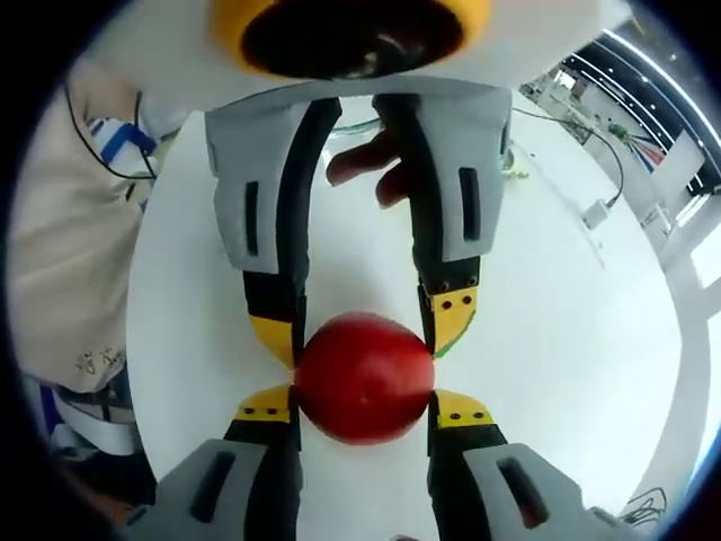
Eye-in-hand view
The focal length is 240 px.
> What depth would a depth sensor at the camera report for the spot at (x=484, y=335) in cm? Leave out the unit.
16.5
> Verify: the spot at (x=243, y=413) has smaller depth from the camera than the spot at (x=341, y=201). Reply YES or NO.
YES
> closer to camera: the spot at (x=195, y=135) or the spot at (x=362, y=352)?
spot at (x=362, y=352)
> What's farther from the viewpoint: the spot at (x=426, y=384) or the spot at (x=480, y=433)?
spot at (x=426, y=384)
> need distance the spot at (x=362, y=352) to the spot at (x=426, y=384)
(Unit: cm) Leave out the unit.
3.5
